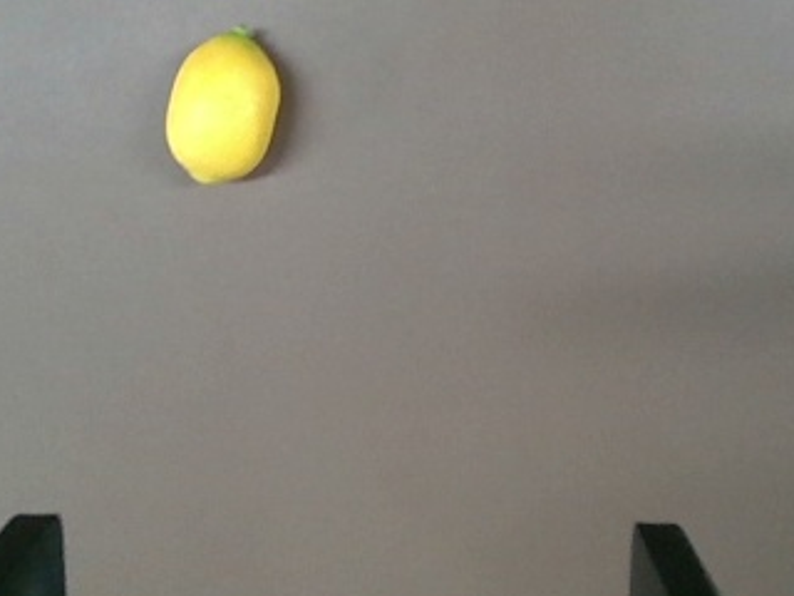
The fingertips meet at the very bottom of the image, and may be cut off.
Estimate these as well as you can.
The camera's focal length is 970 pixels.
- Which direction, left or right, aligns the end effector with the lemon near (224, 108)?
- My answer: left.
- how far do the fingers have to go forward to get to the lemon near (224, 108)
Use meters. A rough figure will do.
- Still 0.39 m.
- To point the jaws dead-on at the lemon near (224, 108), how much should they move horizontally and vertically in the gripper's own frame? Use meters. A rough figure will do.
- Move 0.10 m to the left and 0.08 m up.
